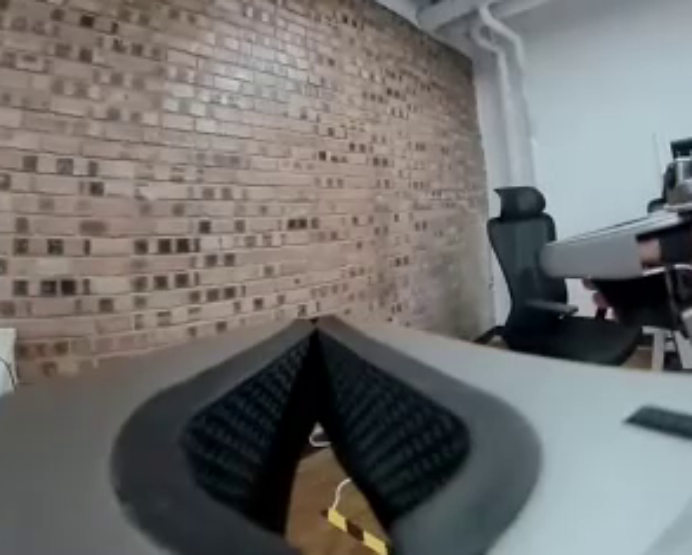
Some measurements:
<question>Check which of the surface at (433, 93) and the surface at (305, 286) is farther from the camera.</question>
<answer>Farther: the surface at (433, 93)</answer>
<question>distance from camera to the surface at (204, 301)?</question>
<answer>1.17 meters or so.</answer>
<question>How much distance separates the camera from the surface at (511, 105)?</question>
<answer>About 2.20 meters from the camera.</answer>
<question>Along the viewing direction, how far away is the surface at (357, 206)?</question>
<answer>The depth is 1.64 meters.</answer>
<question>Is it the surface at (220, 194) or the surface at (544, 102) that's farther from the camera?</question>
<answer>The farther one is the surface at (544, 102).</answer>
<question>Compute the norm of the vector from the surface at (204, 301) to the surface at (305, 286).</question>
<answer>Around 0.43 meters.</answer>
